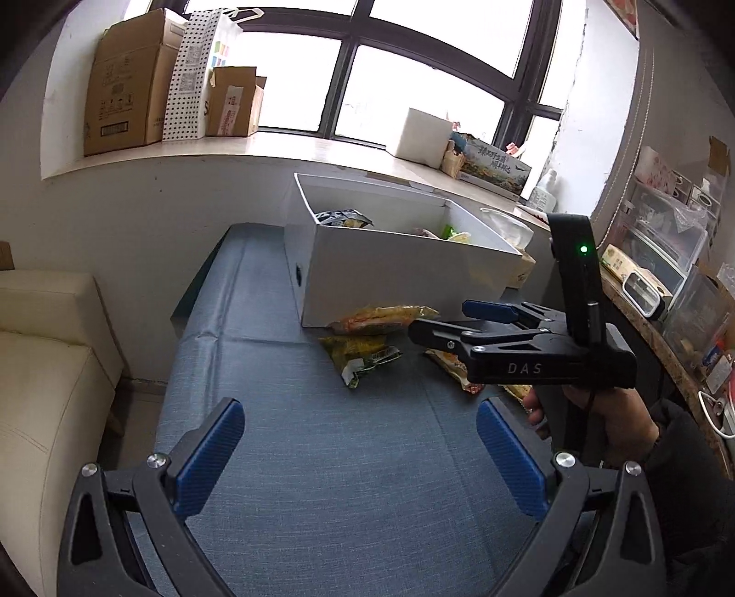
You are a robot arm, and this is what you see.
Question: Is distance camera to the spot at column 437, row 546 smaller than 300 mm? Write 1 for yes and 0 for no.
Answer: 1

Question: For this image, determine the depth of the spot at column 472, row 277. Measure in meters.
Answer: Roughly 0.334 m.

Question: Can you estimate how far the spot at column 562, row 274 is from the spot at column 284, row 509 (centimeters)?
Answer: Approximately 24.0 cm.

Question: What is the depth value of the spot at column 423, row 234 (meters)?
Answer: Roughly 0.451 m.

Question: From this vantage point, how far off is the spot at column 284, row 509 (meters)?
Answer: I'd say 0.161 m.

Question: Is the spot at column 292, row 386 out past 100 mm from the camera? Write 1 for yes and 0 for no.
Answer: 1

